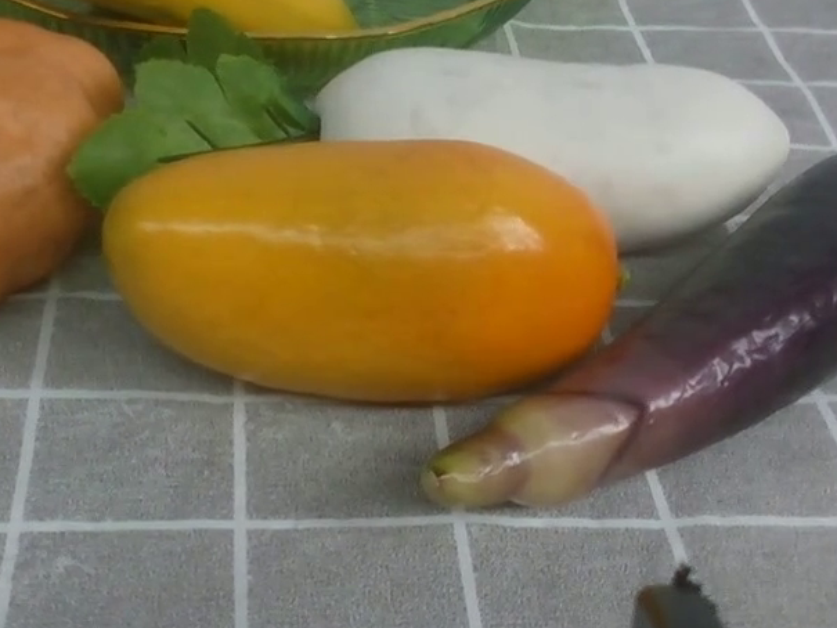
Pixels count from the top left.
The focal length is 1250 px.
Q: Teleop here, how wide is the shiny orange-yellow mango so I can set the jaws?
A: Roughly 5.9cm
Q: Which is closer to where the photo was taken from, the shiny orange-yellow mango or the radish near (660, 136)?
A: The shiny orange-yellow mango
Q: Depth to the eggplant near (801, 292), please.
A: Roughly 29.1cm
